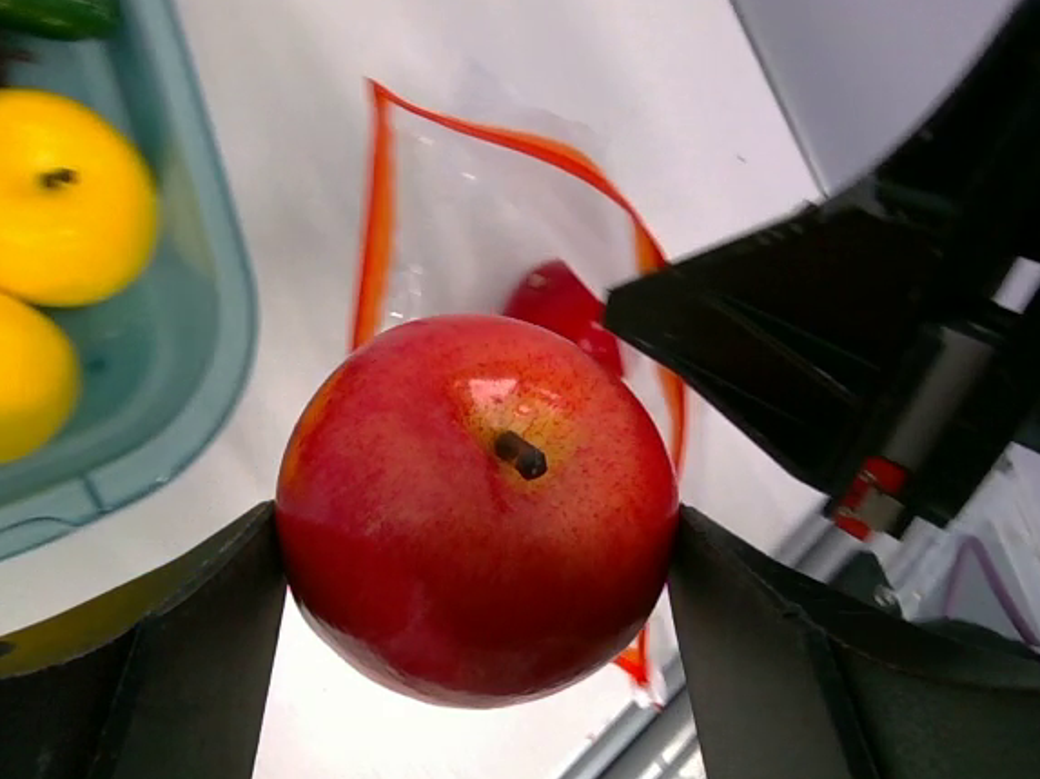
**How far back from the lens is the red apple at column 480, row 503? Roughly is fine.**
The depth at the red apple at column 480, row 503 is 4 inches.

**Grasp planning: width of the red apple at column 480, row 503? Roughly is fine.**
The width across the red apple at column 480, row 503 works out to 3 inches.

